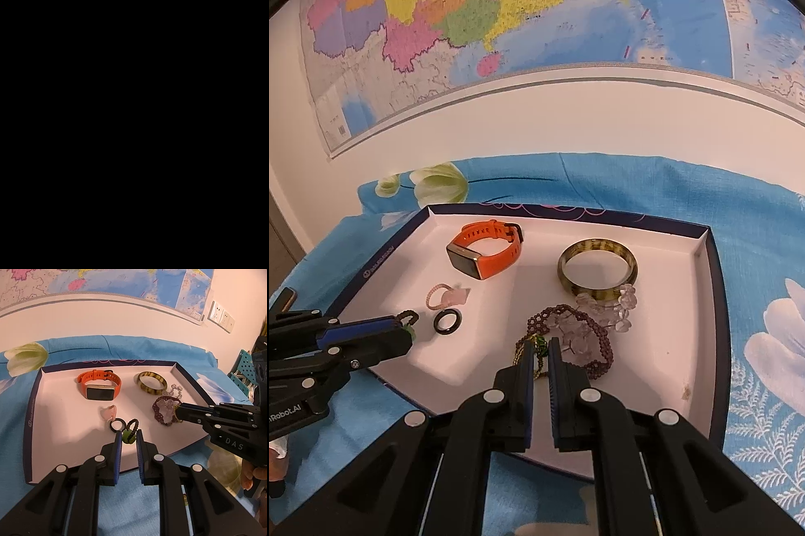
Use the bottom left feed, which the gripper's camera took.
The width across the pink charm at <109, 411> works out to 0.023 metres.
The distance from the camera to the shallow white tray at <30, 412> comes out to 0.124 metres.
